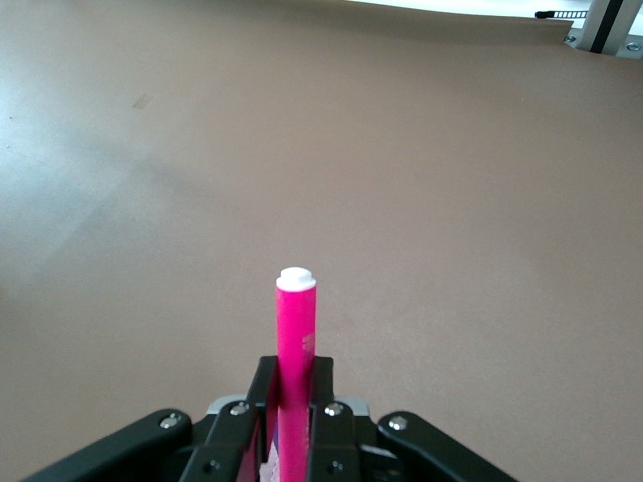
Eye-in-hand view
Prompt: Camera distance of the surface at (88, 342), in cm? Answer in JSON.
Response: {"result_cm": 37.3}

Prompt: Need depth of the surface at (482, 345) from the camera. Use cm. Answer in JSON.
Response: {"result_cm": 29.3}

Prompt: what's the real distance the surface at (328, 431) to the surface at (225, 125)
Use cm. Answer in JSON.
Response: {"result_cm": 45.3}

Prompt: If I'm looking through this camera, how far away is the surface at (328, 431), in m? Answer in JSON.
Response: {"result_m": 0.108}

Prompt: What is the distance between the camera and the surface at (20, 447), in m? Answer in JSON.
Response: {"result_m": 0.335}

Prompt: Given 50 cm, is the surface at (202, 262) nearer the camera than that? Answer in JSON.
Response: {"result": true}

